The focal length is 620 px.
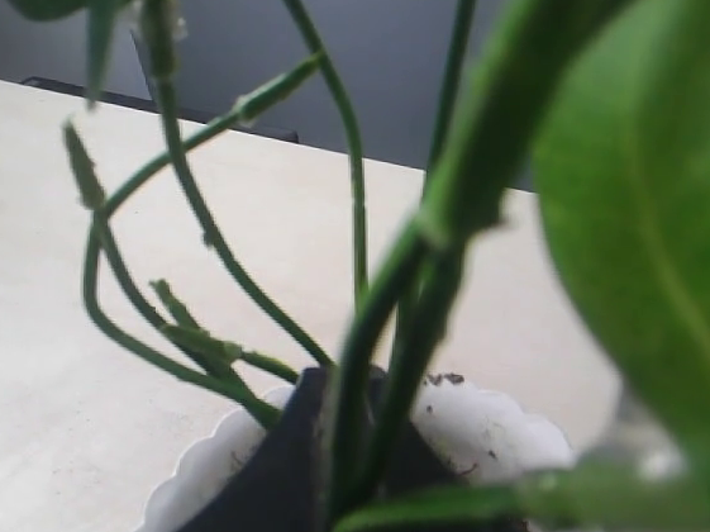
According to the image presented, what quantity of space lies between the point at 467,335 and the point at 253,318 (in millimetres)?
96

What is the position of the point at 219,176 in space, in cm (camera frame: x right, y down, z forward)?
(-8.1, -5.3, 37.1)

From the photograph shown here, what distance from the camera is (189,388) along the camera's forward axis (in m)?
0.259

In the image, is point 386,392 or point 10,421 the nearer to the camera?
point 386,392

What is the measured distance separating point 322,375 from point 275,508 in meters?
0.042

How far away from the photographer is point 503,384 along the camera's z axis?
0.255m

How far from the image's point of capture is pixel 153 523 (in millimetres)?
127

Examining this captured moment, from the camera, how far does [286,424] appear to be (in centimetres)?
9.5

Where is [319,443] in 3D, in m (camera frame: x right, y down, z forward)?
(-0.005, 0.025, 0.090)

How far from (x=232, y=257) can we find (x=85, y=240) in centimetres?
8.3

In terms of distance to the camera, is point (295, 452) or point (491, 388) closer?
point (295, 452)

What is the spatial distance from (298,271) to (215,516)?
23.7 cm

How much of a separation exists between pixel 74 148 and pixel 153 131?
1.98 inches

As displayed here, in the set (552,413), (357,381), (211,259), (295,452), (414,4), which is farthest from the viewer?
(414,4)

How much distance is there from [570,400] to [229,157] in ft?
0.800

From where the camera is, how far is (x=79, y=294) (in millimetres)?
302

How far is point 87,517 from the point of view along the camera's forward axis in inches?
8.70

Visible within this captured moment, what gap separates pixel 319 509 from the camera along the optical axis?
0.242ft

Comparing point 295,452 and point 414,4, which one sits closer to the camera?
point 295,452

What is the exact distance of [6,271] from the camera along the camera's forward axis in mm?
316

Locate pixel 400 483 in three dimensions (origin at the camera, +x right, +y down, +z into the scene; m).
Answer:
(0.006, 0.027, 0.080)

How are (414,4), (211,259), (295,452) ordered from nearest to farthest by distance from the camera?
1. (295,452)
2. (211,259)
3. (414,4)

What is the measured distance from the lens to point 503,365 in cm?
26.2
